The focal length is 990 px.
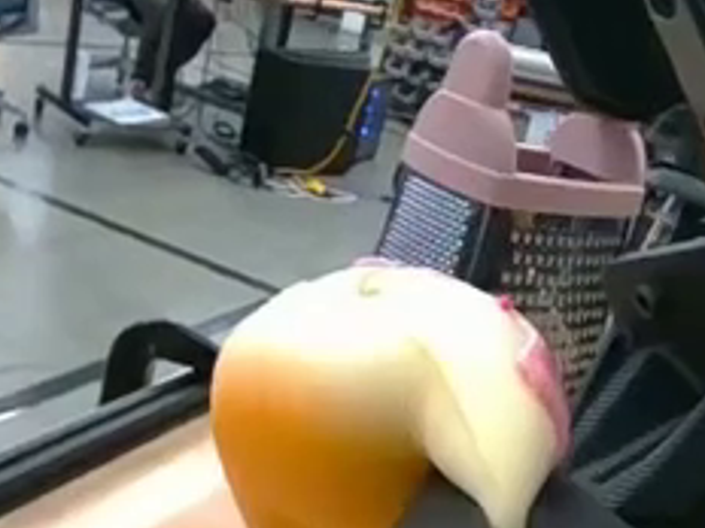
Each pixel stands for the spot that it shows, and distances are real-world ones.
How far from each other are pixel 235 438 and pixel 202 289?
3.08m

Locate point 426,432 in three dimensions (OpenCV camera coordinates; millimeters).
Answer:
(7, 16, 92)

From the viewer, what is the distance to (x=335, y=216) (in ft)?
14.11

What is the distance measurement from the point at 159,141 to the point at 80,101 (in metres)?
0.38

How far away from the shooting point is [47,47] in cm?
501.6

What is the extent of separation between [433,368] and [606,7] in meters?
0.09

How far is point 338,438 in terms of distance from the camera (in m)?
0.10

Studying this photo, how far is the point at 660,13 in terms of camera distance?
0.466 ft

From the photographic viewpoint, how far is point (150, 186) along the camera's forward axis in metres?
4.08

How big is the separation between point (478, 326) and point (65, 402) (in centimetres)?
232.6

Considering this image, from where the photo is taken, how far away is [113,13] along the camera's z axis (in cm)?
467.2

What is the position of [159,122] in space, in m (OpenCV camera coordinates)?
(-0.841, -0.614, 4.448)

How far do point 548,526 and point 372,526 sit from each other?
0.070 feet

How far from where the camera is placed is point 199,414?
58.0 centimetres

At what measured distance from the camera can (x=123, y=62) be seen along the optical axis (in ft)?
15.62

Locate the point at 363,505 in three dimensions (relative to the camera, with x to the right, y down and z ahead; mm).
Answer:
(1, 25, 100)

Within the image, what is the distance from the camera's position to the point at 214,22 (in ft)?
15.19

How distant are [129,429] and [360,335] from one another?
17.75 inches
